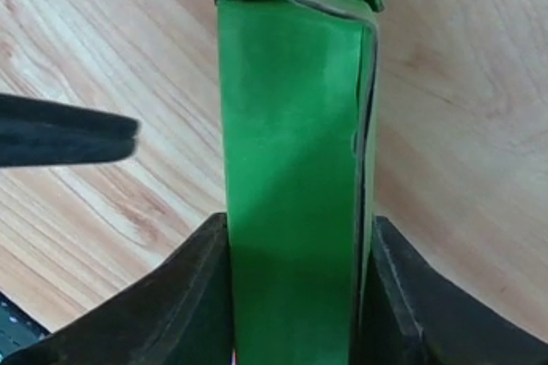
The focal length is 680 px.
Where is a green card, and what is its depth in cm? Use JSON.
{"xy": [301, 2], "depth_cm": 10.5}
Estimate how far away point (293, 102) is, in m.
0.111
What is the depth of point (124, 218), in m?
0.227
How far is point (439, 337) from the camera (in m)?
0.080
